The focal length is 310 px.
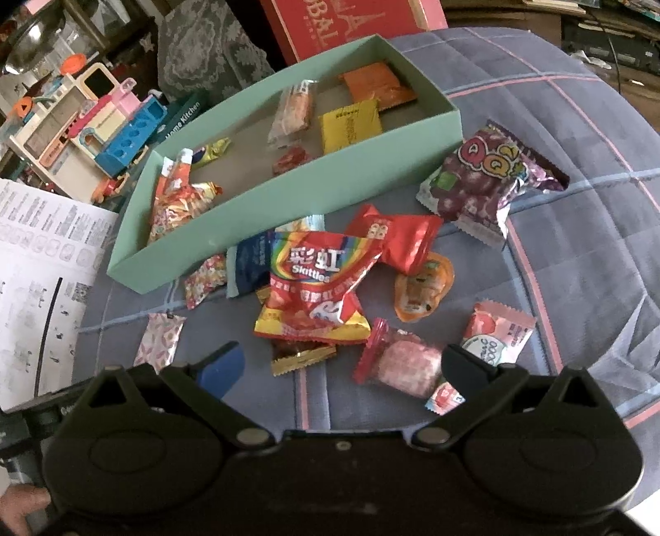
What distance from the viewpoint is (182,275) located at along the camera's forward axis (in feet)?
0.98

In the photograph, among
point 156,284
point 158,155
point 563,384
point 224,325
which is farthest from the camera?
point 158,155

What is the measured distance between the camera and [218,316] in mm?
254

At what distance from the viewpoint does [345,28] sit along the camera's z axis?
458 mm

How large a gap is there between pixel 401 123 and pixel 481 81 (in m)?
0.12

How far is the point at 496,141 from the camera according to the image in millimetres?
191

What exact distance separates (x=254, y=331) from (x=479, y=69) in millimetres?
388

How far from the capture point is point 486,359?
0.15 m

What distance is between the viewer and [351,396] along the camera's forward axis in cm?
18.4

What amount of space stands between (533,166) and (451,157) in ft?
0.21

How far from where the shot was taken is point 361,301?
21.4cm

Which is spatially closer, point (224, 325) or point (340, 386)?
point (340, 386)

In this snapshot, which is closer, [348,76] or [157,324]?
[157,324]

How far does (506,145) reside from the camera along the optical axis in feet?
0.60

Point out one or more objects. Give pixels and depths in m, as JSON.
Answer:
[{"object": "purple grape-candy bag", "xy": [479, 181], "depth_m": 0.195}, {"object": "red pouch", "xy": [402, 239], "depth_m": 0.204}, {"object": "red-ended pink candy", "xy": [398, 358], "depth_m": 0.174}]

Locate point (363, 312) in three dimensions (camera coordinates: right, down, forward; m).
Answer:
(0.015, 0.027, 0.208)

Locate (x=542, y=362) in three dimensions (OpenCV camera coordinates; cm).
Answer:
(11.9, 5.3, 14.9)

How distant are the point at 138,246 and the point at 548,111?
0.50 meters
